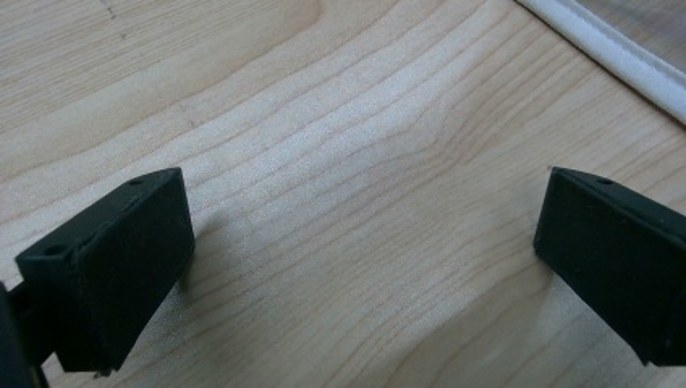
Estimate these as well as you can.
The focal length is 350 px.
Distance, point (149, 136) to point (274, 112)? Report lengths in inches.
1.5 in or so.

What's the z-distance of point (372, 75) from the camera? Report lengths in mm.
That's 117 mm.

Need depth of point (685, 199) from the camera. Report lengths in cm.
It's 10.2 cm away.

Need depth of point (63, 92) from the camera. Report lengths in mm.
It's about 112 mm away.

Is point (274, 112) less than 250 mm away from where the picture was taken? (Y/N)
Y

